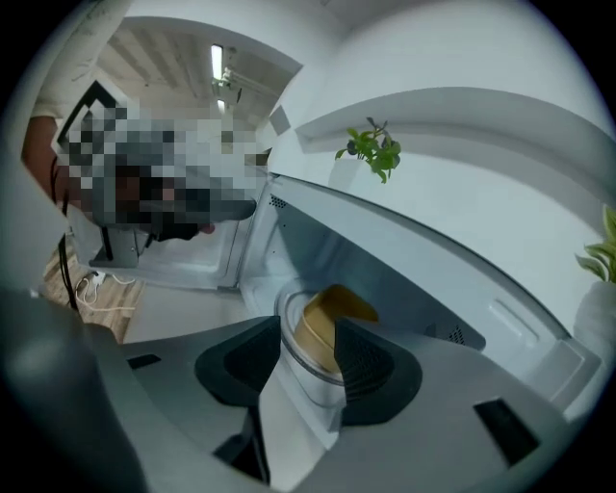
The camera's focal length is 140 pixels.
From the lens, the open microwave at (300, 246) is about 354 mm away.
Measured from the camera, the farther of pixel (256, 215) and pixel (320, 349) is pixel (256, 215).
The range from the camera to the yellow container at (329, 323) is 235 mm.
